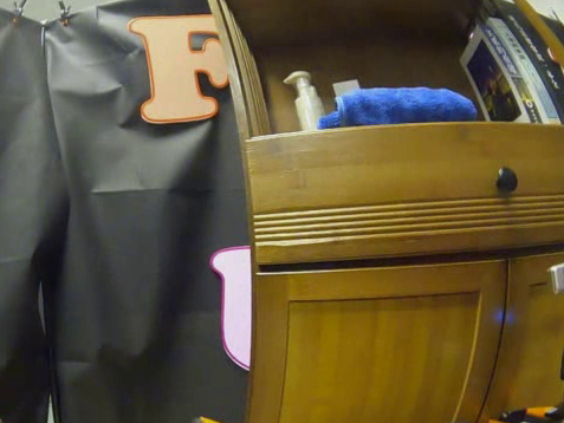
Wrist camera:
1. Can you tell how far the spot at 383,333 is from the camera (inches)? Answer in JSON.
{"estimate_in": 14.1}
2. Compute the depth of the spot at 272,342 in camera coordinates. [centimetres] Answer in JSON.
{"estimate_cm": 36.6}
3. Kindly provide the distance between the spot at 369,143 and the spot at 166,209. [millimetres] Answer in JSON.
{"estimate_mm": 465}
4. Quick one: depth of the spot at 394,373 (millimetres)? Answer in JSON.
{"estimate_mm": 353}
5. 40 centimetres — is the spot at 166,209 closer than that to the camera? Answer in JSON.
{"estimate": false}
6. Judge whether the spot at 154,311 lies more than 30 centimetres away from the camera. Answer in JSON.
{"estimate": true}
